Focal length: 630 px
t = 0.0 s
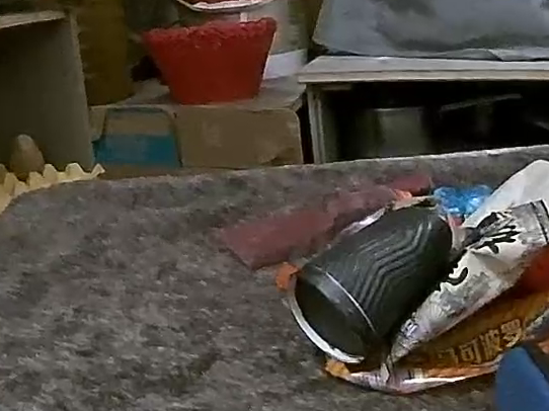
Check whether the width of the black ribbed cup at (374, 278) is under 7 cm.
yes
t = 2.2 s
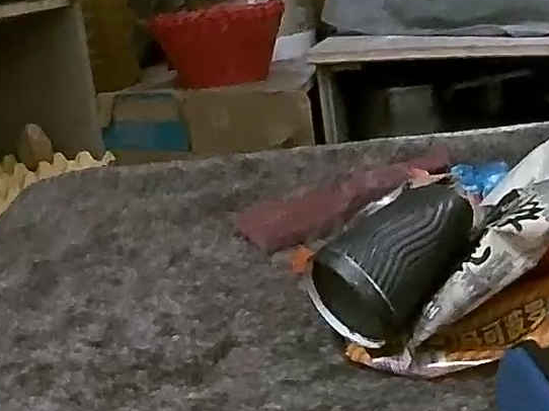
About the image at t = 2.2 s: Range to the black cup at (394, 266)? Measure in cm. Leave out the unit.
28.3
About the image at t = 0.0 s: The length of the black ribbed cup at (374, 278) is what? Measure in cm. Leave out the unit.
9.3
